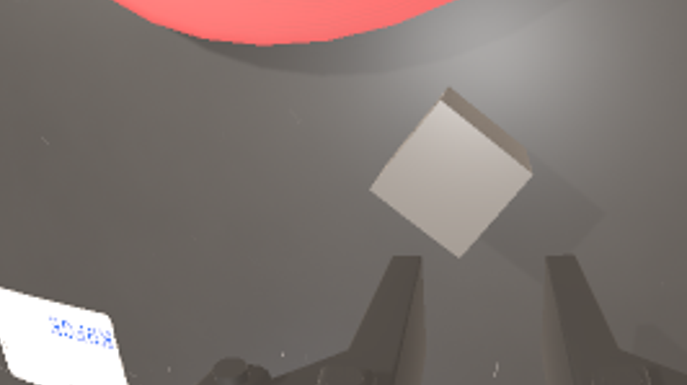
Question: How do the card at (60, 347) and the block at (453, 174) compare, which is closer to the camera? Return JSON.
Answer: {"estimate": "block"}

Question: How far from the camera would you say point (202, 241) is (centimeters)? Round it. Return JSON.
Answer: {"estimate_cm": 21}

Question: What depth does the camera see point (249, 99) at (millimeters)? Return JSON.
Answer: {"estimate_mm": 188}

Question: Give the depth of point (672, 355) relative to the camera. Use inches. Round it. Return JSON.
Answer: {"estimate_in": 7}

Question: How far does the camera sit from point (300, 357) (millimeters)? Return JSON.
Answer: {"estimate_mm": 214}

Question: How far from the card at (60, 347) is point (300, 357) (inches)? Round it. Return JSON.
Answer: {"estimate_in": 5}

